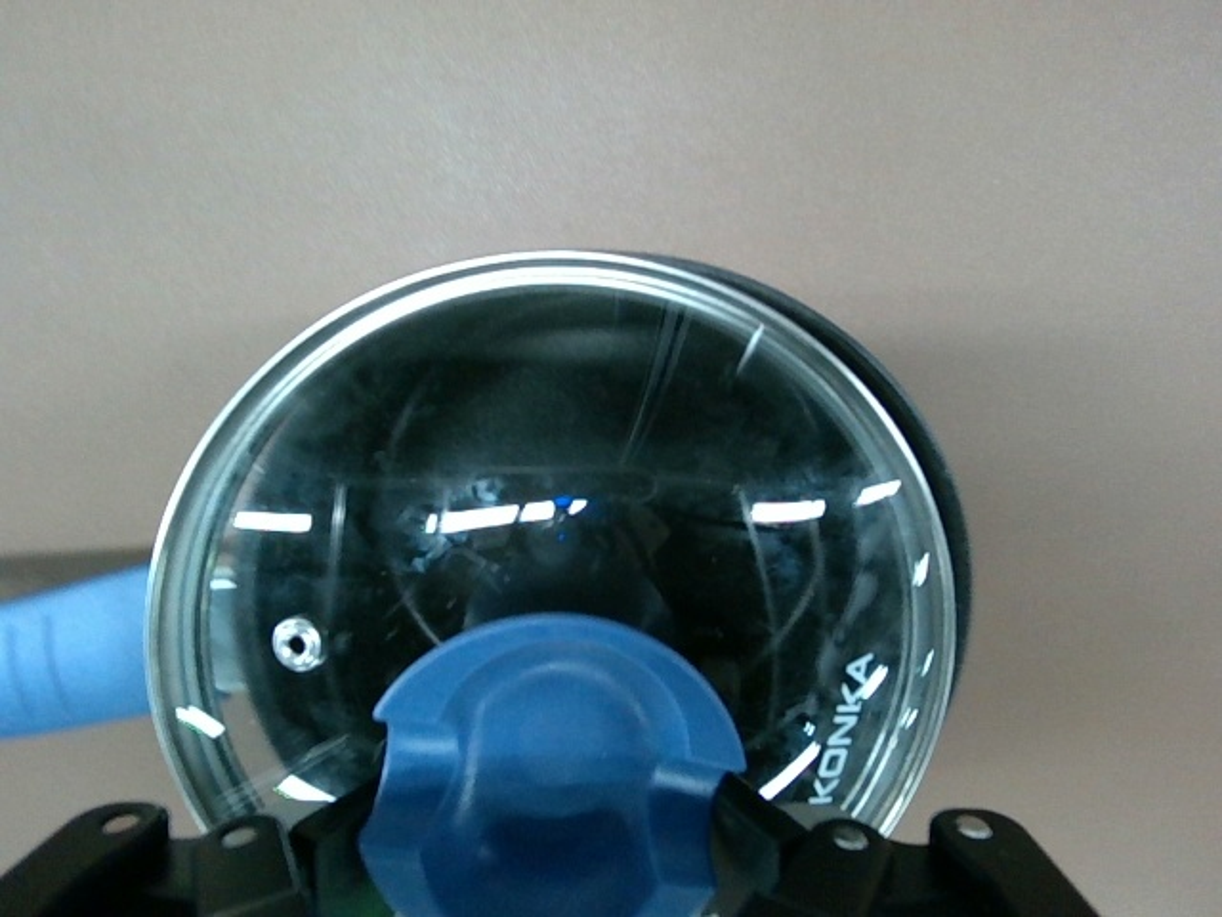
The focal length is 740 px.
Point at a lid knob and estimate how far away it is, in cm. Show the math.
Pixel: (556, 763)
Endpoints: (384, 766), (743, 766)
Span in pixels = 743 − 384 = 359 px
True span ≈ 6.1 cm
Depth = focal length × true span / span in pixels = 740 × 6.1 / 359 = 12.6 cm
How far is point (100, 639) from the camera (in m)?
0.166
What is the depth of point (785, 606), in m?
0.168
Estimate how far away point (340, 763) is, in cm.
13.3
